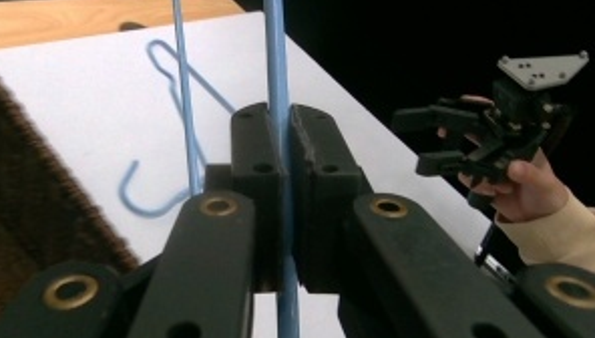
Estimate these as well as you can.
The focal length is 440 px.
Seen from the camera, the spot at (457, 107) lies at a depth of 49.1 cm.
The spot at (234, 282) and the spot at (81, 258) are 21.7 cm apart.
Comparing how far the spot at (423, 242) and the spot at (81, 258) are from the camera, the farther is the spot at (81, 258).
